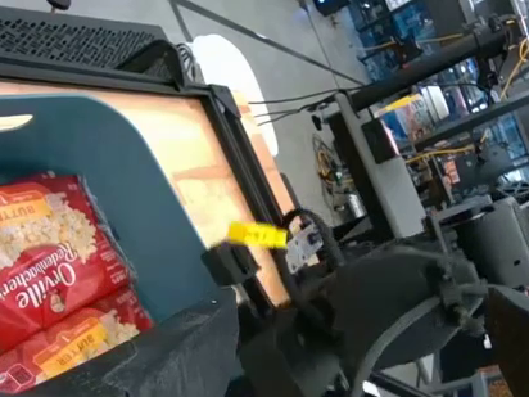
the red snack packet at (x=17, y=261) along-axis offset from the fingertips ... 16 centimetres.
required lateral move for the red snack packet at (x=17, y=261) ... Left.
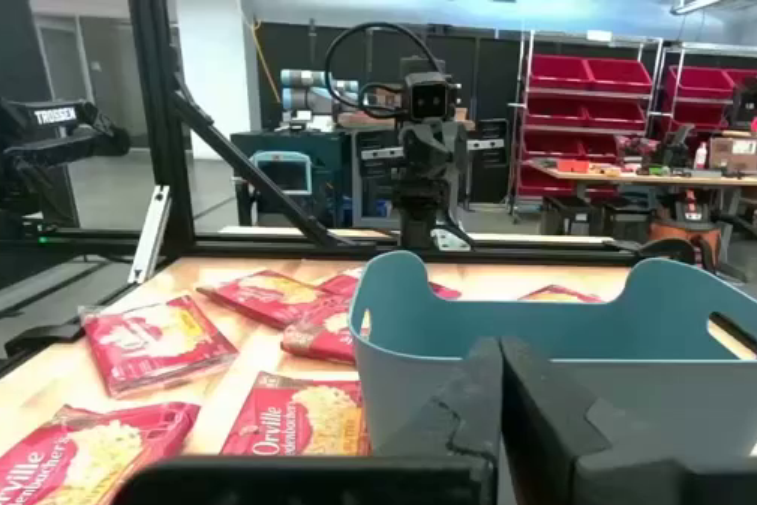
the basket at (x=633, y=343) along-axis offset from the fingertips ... 28 centimetres.
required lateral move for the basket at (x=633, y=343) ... Right.
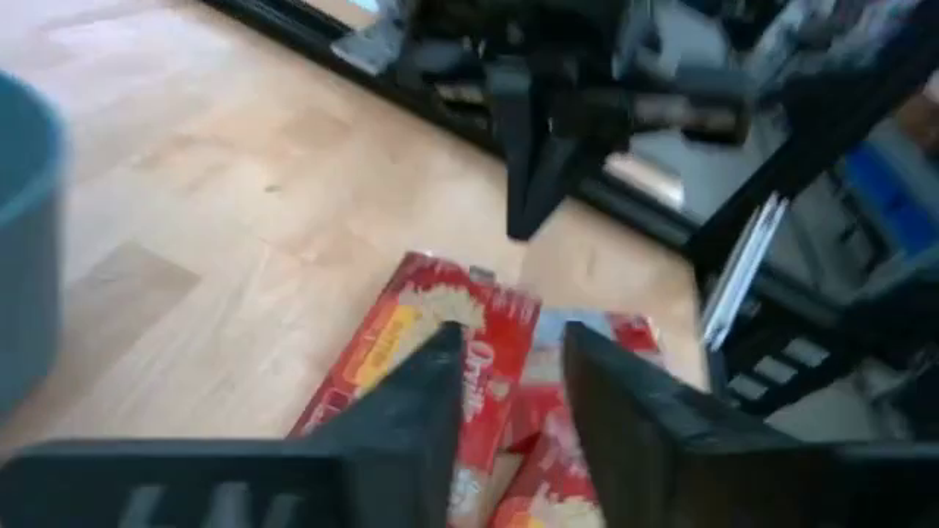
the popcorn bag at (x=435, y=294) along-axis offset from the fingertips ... 18 centimetres.
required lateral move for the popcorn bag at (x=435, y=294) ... Left.
